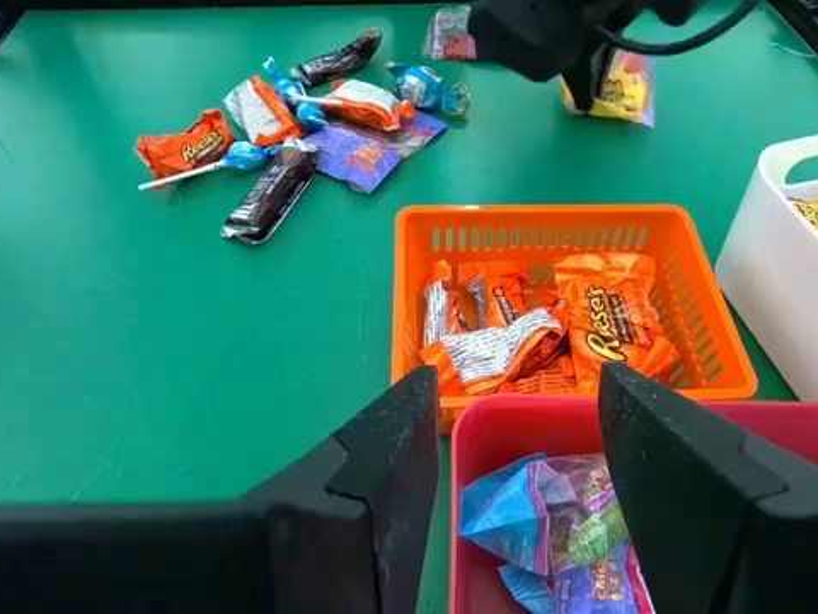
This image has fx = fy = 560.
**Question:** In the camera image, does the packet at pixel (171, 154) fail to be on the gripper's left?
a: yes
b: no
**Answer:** b

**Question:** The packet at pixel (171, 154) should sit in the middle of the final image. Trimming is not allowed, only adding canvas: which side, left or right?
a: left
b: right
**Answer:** a

